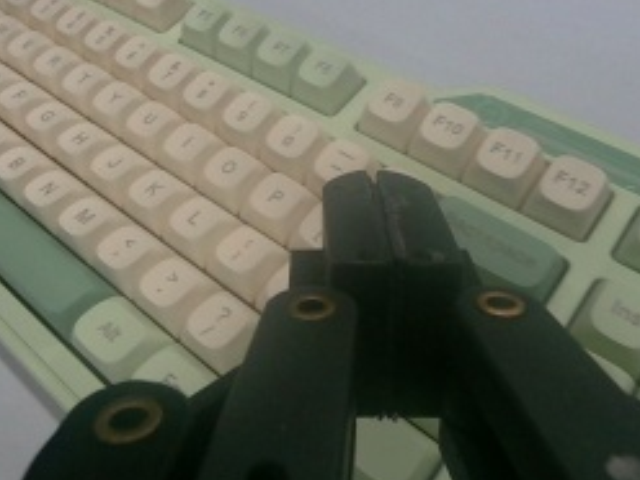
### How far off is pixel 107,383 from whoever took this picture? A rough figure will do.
approx. 14 centimeters

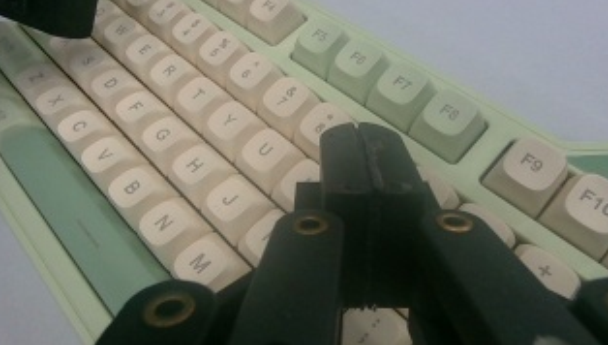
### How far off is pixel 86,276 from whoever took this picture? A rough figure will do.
approx. 13 centimeters

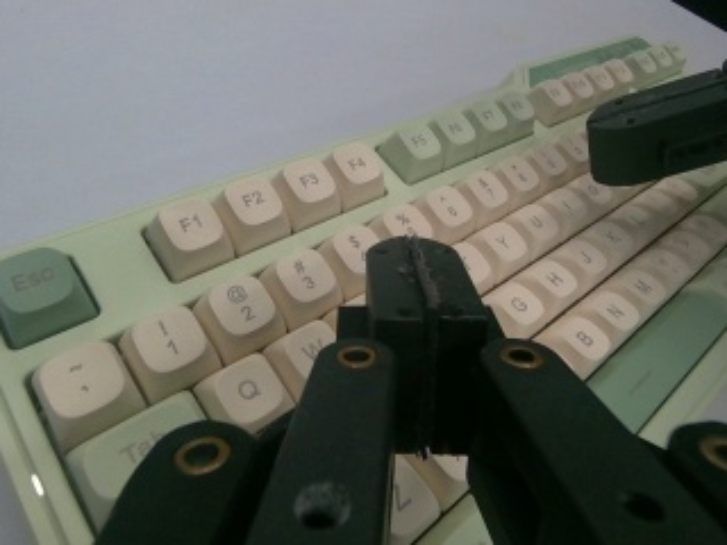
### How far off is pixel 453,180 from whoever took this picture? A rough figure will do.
approx. 18 centimeters

